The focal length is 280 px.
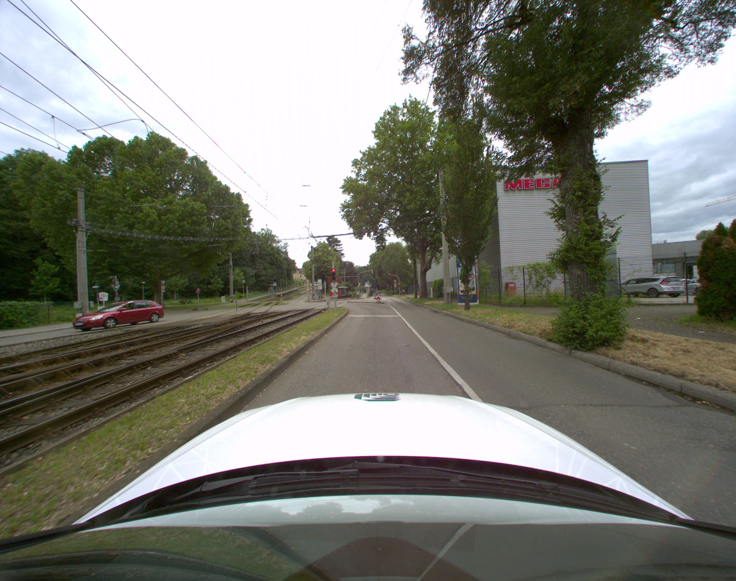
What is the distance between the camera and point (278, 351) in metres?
6.33

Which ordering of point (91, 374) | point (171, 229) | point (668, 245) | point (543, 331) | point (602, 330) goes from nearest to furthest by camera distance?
point (602, 330) < point (91, 374) < point (543, 331) < point (171, 229) < point (668, 245)

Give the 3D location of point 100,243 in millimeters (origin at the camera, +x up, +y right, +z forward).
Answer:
(5587, -34264, 34635)

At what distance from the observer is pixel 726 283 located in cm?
820

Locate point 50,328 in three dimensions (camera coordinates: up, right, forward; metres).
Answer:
(-2.59, -21.23, 18.14)

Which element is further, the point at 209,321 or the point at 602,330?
the point at 209,321

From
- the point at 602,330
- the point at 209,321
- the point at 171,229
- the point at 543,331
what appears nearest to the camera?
the point at 602,330

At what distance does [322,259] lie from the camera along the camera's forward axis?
69.5 metres

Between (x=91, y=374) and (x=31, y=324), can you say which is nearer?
(x=91, y=374)

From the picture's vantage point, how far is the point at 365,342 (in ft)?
25.7

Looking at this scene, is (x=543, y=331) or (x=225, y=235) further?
(x=225, y=235)

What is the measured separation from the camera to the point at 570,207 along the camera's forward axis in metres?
6.62

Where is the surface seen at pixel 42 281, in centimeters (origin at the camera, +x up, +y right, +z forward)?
(93, -4388, 3656)

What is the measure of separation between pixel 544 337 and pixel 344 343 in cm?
539

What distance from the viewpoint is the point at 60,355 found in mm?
7917

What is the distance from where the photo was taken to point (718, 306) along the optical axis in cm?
822

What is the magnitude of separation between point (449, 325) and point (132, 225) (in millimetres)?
36029

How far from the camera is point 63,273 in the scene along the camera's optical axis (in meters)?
43.3

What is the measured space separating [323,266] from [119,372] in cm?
6540

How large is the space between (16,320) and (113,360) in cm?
1949

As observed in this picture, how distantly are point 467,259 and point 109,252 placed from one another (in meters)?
40.4

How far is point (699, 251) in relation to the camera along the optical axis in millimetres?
8489

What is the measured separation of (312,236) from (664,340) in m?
20.5
